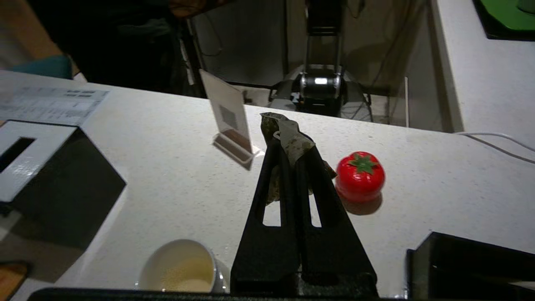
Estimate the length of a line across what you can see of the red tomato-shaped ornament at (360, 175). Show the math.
True size ≈ 8.2 cm
Edges: (359, 203), (361, 151)
Size in the image = √((361 - 359)² + (203 - 151)²) = 52 px
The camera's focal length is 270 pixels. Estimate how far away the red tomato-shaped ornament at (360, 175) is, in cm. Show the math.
Distance from the camera = focal length × true size / size in the image = 270 × 8.2 / 52 = 42.6 cm
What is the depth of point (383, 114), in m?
1.67
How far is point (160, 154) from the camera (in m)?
0.55
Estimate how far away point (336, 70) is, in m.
1.31
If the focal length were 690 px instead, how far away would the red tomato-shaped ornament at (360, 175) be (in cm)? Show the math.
Distance from the camera = focal length × true size / size in the image = 690 × 8.2 / 52 = 108.8 cm
